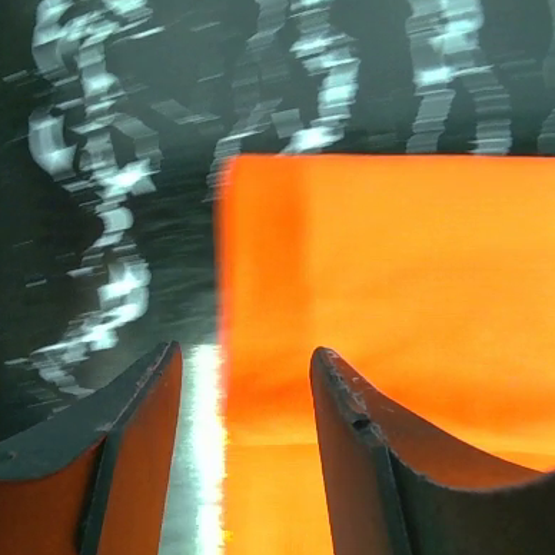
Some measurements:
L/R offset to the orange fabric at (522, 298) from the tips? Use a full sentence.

To be in line with the orange fabric at (522, 298), the fingertips should slide 11.3 centimetres right.

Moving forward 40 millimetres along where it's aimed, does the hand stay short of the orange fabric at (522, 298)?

Yes.

